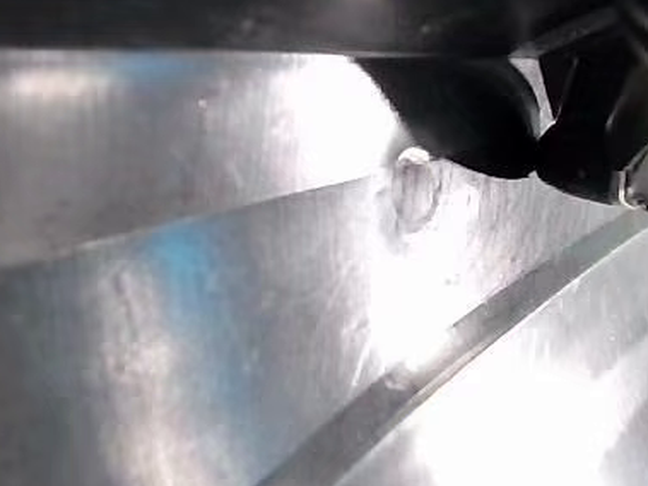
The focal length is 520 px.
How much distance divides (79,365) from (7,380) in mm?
10

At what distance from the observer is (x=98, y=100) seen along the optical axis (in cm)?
6.7

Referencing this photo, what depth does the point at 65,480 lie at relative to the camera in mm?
92

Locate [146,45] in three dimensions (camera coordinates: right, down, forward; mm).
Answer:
(-22, -24, 64)

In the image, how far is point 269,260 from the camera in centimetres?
7.9

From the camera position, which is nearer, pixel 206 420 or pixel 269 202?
pixel 206 420

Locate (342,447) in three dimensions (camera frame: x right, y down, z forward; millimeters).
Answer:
(3, 28, 72)

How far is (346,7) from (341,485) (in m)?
0.071

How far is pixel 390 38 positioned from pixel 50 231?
6.3 centimetres

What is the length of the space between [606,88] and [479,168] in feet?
0.089

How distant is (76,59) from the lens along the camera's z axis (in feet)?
0.220

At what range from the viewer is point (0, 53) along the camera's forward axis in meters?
0.071

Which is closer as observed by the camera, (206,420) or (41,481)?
(206,420)

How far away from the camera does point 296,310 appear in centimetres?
7.6

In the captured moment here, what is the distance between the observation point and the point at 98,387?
0.262ft

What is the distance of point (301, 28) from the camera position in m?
0.084

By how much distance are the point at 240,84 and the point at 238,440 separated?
52mm

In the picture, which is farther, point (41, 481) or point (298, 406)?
point (41, 481)

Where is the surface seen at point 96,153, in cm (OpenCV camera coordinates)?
(-3.2, -1.3, 7.4)

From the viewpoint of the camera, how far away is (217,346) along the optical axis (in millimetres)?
69
